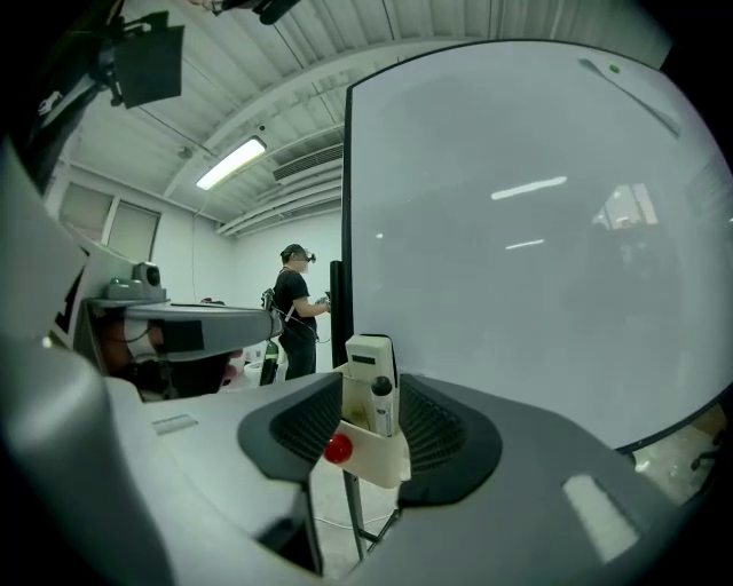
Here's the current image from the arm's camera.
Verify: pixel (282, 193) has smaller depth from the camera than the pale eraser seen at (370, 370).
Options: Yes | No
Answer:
No
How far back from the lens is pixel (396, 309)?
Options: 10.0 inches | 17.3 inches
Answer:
10.0 inches
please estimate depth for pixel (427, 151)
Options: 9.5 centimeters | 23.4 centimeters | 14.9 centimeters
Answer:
23.4 centimeters
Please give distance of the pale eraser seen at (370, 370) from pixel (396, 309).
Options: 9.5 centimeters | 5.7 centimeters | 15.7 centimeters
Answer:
9.5 centimeters
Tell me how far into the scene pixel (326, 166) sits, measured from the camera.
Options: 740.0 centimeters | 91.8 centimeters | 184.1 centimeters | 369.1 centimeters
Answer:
184.1 centimeters
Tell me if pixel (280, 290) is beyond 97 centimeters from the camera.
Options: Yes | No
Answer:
Yes
